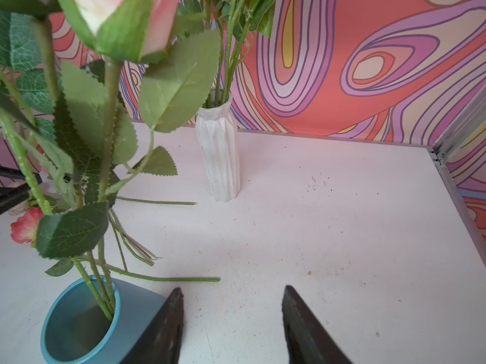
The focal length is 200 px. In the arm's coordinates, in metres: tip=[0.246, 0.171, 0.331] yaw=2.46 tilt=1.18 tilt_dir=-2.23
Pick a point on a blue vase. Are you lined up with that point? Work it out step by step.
Blue vase: pixel (139, 303)
Going straight down, the gripper lands at: (243, 350)
Error right in the image ≈ -0.114 m
Error up in the image ≈ 0.030 m
Image right, in the arm's axes = (cos(yaw), sin(yaw)) = (cos(2.46), sin(2.46)) = (-0.777, 0.630)
Image up, in the arm's axes = (-sin(yaw), cos(yaw)) = (-0.630, -0.777)
Move = error right * image right + error up * image up = -0.114 * (-0.777, 0.630) + 0.030 * (-0.630, -0.777) = (0.070, -0.095) m
Goal = tip + move = (0.246, 0.171) + (0.070, -0.095) = (0.316, 0.076) m
Length of the move = sqrt(0.070^2 + (-0.095)^2) = 0.118 m
Lined up (within 0.02 m)? 0.118 >= 0.02, so no
